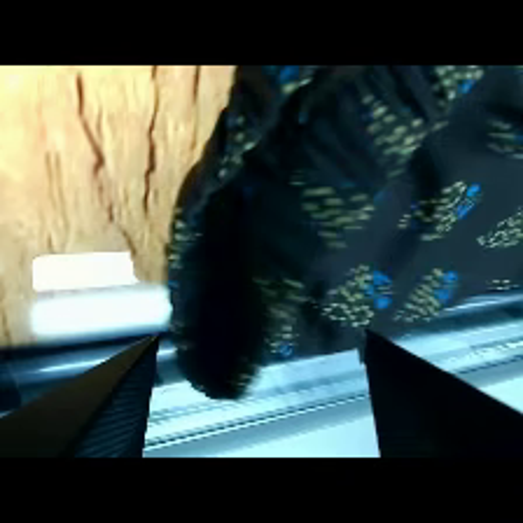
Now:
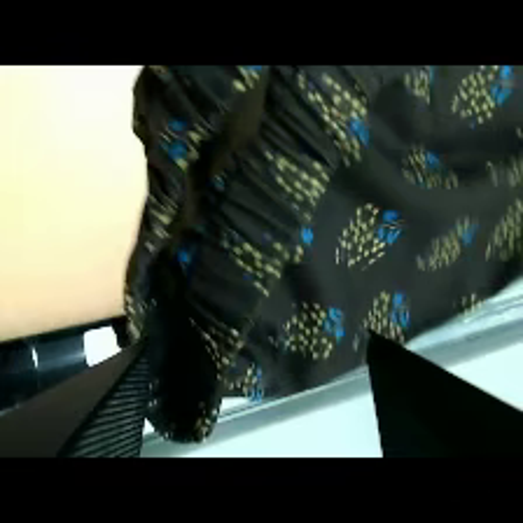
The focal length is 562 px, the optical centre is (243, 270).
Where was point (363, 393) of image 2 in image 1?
[357, 421]
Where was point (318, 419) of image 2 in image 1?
[311, 441]
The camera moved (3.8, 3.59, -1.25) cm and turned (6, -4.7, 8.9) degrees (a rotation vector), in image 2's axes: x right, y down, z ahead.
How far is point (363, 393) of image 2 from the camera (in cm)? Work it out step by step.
Same point in image 1: (357, 421)
Lens distortion: small
Without the rotation = (357, 421) rotated by (-6, 4.7, -8.9) degrees = (439, 466)
Disparity in x = 439 - 363 = 76 px
Pixels from centre = 439 - 243 = 196 px
Depth = (focal length × move right - pixels from centre × move ahead) / disparity = (562 × 3.8 - 196 × (-1.25)) / 76 = (2135.6 - (-245)) / 76 = 2380.6 / 76 = 31.3 cm
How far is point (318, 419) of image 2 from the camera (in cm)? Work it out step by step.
Same point in image 1: (311, 441)
Lens distortion: small
Without the rotation = (311, 441) rotated by (-6, 4.7, -8.9) degrees = (394, 494)
Disparity in x = 394 - 318 = 76 px
Pixels from centre = 394 - 243 = 151 px
Depth = (focal length × move right - pixels from centre × move ahead) / disparity = (562 × 3.8 - 151 × (-1.25)) / 76 = (2135.6 - (-188.75)) / 76 = 2324.35 / 76 = 30.6 cm
